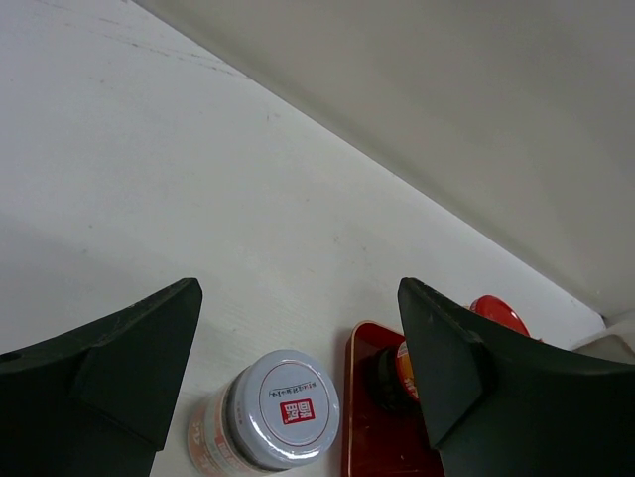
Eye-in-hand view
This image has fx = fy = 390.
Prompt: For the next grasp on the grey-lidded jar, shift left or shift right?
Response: left

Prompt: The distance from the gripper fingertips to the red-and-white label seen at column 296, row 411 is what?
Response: roughly 9.4 centimeters

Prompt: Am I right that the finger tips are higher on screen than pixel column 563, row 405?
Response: yes

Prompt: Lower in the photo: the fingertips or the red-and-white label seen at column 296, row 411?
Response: the red-and-white label seen at column 296, row 411

